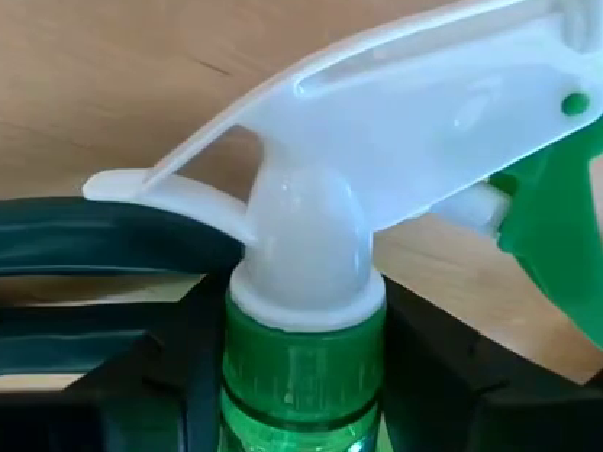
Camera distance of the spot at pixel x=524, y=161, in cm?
8.9cm
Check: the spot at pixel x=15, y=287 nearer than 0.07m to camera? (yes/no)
no
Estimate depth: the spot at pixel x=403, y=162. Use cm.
7.9cm
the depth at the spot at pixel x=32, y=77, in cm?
8.5cm
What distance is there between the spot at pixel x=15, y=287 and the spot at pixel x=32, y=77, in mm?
51mm
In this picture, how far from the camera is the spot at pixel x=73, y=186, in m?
0.100m
